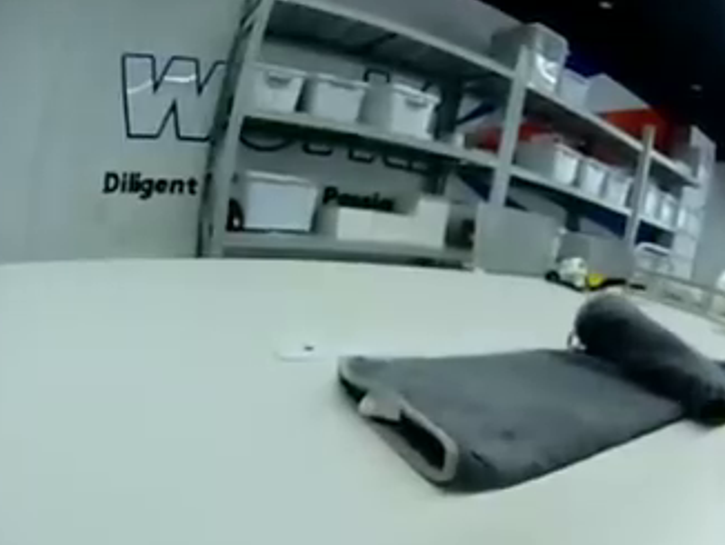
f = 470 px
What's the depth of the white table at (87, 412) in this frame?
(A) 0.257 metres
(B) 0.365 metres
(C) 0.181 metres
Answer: A
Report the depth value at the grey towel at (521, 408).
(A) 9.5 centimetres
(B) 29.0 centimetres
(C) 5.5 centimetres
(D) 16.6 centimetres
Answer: B
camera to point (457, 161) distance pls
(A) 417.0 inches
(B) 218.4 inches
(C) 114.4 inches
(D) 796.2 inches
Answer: C
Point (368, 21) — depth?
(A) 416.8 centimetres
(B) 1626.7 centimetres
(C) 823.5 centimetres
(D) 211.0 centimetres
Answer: D
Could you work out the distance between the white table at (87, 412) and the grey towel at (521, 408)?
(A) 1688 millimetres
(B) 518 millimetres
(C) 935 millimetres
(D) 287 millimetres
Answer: D
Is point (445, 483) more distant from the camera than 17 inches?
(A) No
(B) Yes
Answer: A
